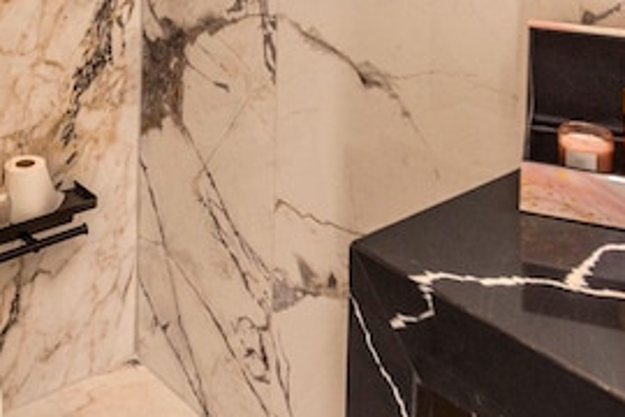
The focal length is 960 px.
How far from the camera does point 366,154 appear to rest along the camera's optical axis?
1748 millimetres

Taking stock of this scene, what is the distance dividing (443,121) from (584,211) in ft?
1.52

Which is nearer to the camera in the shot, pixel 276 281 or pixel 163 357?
pixel 276 281

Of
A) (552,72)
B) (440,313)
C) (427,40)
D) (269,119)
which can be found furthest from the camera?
(269,119)

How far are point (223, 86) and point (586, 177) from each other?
1.10 m

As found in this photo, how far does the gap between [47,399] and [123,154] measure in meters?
0.62

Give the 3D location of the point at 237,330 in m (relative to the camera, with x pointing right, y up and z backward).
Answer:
(-0.16, -0.27, -2.17)

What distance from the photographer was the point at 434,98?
1588 mm

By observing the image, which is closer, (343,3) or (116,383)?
(343,3)

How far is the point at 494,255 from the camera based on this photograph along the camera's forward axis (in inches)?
42.6

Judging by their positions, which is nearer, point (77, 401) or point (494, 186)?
point (494, 186)

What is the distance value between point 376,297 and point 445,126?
579mm

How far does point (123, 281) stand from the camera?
8.19ft

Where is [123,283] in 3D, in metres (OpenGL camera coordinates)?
(-0.47, -0.19, -2.50)

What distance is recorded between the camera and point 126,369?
254cm

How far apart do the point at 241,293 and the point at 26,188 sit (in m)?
0.51

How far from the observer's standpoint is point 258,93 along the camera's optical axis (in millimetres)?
1989

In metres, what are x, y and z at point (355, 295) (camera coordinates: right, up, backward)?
(0.05, -0.10, -1.10)

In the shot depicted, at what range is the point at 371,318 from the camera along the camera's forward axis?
1.08 meters

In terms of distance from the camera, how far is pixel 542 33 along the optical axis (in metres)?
1.30

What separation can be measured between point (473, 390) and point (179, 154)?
1441mm

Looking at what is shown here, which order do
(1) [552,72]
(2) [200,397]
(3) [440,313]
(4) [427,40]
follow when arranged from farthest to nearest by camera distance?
(2) [200,397] → (4) [427,40] → (1) [552,72] → (3) [440,313]

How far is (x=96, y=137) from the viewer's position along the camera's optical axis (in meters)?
2.33
